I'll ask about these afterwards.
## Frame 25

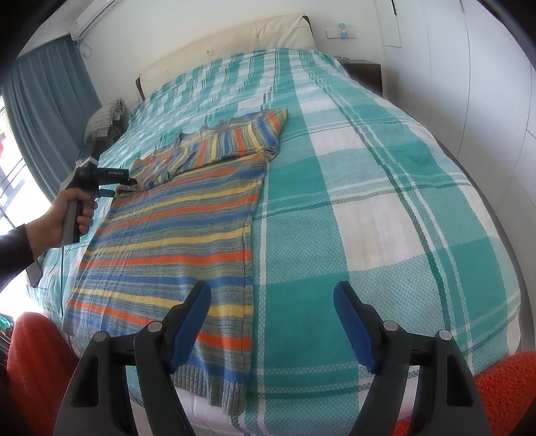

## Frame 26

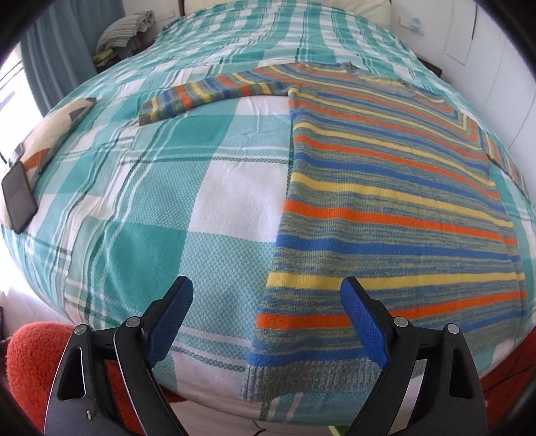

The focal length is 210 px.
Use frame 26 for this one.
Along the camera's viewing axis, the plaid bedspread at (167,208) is 167 millimetres out.
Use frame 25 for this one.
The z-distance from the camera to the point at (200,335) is 153 millimetres.
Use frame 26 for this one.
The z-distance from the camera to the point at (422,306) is 114 millimetres.
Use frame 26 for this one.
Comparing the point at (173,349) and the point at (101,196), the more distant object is the point at (101,196).
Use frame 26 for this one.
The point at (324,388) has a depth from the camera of 104 millimetres.
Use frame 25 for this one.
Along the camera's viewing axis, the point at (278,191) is 246 millimetres out.
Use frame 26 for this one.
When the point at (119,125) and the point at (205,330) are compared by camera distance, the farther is the point at (119,125).
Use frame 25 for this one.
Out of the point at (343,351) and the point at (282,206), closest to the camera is the point at (343,351).
